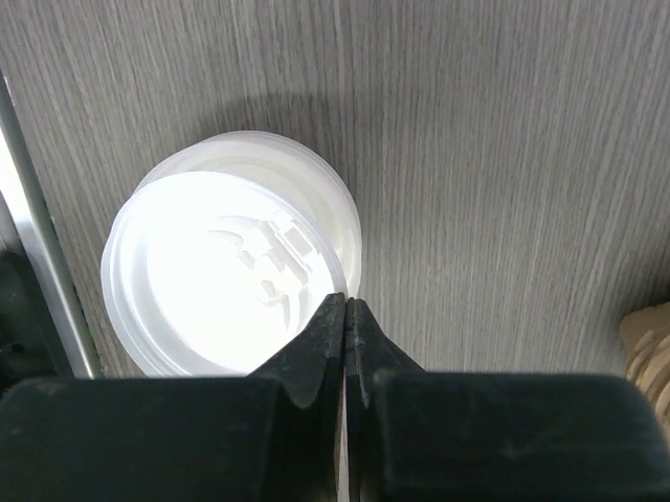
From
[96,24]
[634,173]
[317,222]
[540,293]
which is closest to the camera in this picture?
[317,222]

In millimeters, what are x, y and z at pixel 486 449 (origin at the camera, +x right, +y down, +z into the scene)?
(10, 14, 31)

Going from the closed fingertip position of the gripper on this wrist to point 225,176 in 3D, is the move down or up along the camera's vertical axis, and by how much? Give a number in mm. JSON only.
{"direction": "up", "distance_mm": 42}

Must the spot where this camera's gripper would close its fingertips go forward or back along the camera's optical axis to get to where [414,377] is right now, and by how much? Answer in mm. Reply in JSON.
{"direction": "back", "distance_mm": 114}

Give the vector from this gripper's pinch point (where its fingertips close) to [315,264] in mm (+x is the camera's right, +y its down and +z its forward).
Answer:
(-9, -14, 5)

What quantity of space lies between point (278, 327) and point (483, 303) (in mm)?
124

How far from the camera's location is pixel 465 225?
0.724ft

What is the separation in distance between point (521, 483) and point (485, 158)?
196 millimetres

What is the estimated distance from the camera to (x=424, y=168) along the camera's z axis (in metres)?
0.208

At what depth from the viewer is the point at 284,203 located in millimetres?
147

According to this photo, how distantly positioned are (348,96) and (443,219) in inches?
2.89

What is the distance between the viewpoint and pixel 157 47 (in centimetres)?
18.5

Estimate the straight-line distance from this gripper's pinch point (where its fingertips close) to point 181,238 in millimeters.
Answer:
61

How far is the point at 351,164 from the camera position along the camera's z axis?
0.207m

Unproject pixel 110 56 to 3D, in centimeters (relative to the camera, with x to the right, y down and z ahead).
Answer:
(-9.1, -7.9, 18.6)

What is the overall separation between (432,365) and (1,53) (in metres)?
0.249

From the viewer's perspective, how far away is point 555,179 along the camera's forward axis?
21.2 cm

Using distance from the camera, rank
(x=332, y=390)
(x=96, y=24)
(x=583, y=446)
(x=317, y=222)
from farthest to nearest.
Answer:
(x=96, y=24), (x=317, y=222), (x=332, y=390), (x=583, y=446)

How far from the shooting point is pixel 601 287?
236 millimetres

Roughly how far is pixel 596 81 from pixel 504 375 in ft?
0.677

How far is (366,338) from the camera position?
105 mm

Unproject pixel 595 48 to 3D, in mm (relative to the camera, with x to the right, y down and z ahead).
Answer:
(111, -86, 188)

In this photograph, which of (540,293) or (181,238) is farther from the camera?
(540,293)

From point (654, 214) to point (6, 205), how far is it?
0.310m

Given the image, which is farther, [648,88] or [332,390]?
[648,88]

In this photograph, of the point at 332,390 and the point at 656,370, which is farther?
the point at 656,370

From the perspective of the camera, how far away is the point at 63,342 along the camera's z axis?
0.243 m
